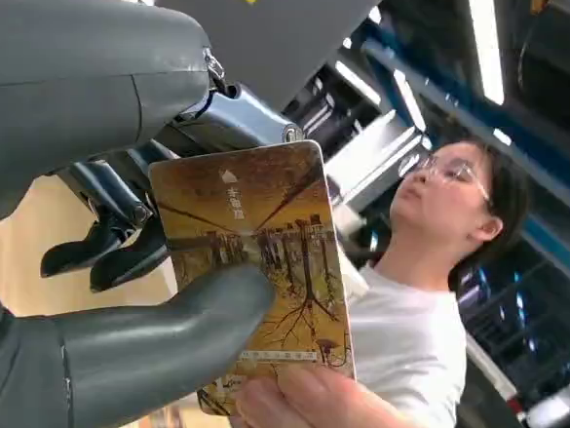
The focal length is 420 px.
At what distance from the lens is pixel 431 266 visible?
721 mm

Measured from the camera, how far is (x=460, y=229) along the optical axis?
697 millimetres

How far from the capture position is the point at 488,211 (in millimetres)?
692

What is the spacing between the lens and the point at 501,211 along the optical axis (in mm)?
691

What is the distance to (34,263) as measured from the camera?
17.93 inches
